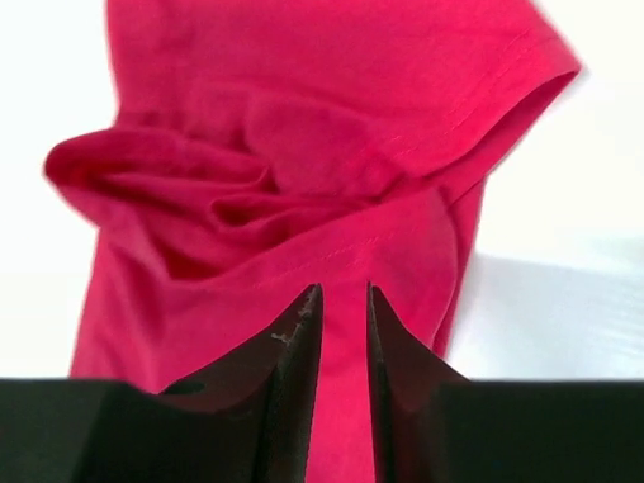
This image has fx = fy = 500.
[request] Find the distance between the surface at <311, 91> and the camera.
[reply] 0.223 metres
[request] Is the surface at <103, 282> nearer to the point the photo was taken from than the sleeve at pixel <503, 72>?
[reply] no
[request] Can you tell how far the surface at <190, 363> is from the camera?
[reply] 0.251 metres
